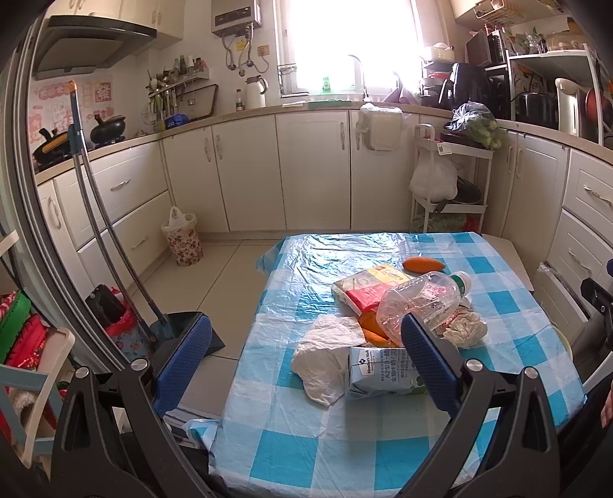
the blue-checked table at (x=307, y=441) depth estimate (mm) ... 173
depth of the blue milk carton at (x=383, y=372) (mm) ... 191
the yellow-red packet at (x=368, y=285) distance from lens (mm) ... 344
the floral bin at (x=182, y=239) distance to camera (mm) ... 1187
viewer distance to the white plastic bag at (x=330, y=356) (mm) ... 244
the crumpled tissue at (x=466, y=330) depth value (mm) ... 237
sensor-to-point (x=412, y=385) distance (mm) ... 186
